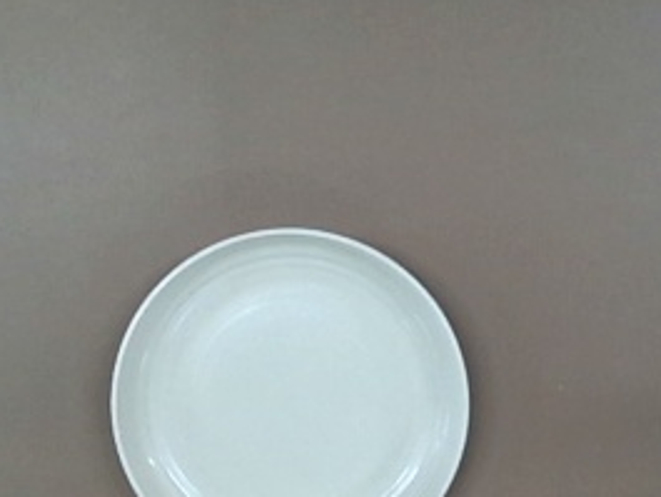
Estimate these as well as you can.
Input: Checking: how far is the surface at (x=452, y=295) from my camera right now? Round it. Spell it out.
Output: fifty-five centimetres
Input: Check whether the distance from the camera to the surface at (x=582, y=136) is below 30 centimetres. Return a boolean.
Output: false
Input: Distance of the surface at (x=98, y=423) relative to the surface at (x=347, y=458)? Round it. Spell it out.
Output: fifteen centimetres
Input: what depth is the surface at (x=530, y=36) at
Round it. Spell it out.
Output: fifty-five centimetres
